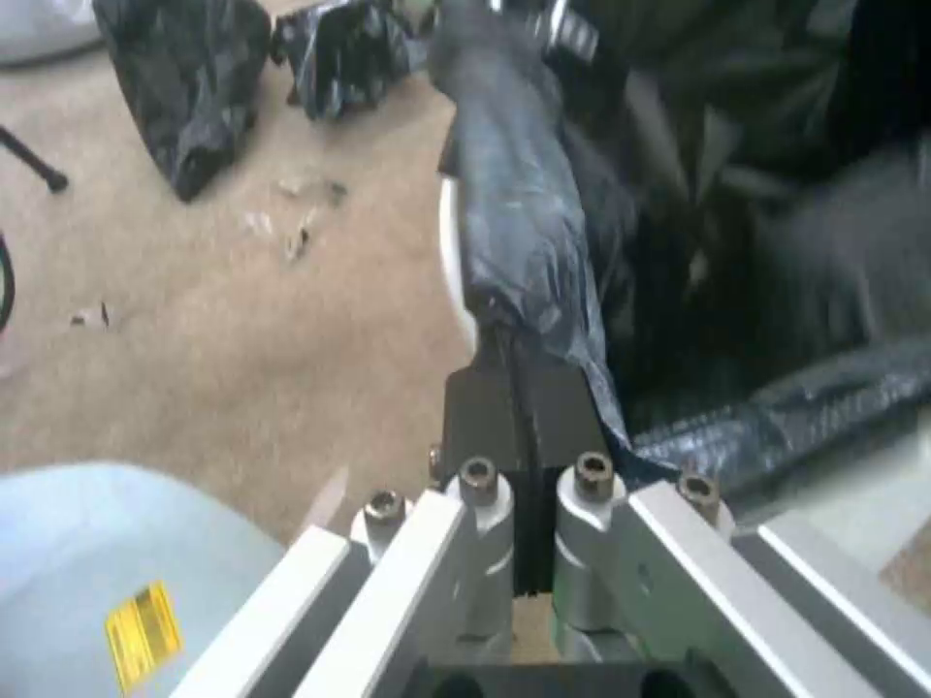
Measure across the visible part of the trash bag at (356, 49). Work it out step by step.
True size ≈ 23.7 cm
Endpoints: (292, 72), (411, 31)
Apparent size = √((411 − 292)² + (72 − 31)²) = 126 px
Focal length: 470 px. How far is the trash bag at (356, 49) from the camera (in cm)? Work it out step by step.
Distance = focal length × true size ÷ apparent size = 470 × 23.7 ÷ 126 = 88.4 cm
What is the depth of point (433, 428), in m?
0.580
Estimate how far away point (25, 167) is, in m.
0.918
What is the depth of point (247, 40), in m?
0.936
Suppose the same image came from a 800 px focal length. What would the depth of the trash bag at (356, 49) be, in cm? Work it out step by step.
Distance = focal length × true size ÷ apparent size = 800 × 23.7 ÷ 126 = 150.5 cm
